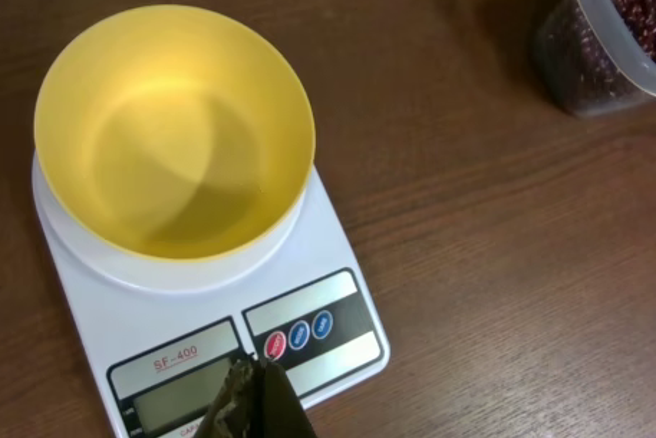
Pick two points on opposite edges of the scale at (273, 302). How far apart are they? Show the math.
True size ≈ 15.1 cm
Edges: (77, 326), (340, 227)
Size in the image = √((340 − 77)² + (326 − 227)²) = 281 px
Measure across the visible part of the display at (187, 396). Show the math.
True size ≈ 1.9 cm
Edges: (178, 377), (194, 411)
Size in the image = √((194 − 178)² + (411 − 377)²) = 38 px
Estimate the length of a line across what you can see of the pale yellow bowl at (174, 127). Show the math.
True size ≈ 11.9 cm
Edges: (35, 132), (313, 132)
Size in the image = 313 − 35 = 278 px
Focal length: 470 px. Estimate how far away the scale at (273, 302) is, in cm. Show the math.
Depth = focal length × true size ÷ size in the image = 470 × 15.1 ÷ 281 = 25.3 cm
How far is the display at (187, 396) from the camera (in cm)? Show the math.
Depth = focal length × true size ÷ size in the image = 470 × 1.9 ÷ 38 = 23.5 cm
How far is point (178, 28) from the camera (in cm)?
22.0
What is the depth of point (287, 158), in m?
0.228
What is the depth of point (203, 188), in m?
0.242
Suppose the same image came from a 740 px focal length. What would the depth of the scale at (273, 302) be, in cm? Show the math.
Depth = focal length × true size ÷ size in the image = 740 × 15.1 ÷ 281 = 39.8 cm
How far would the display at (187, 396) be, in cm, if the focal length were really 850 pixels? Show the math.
Depth = focal length × true size ÷ size in the image = 850 × 1.9 ÷ 38 = 42.5 cm
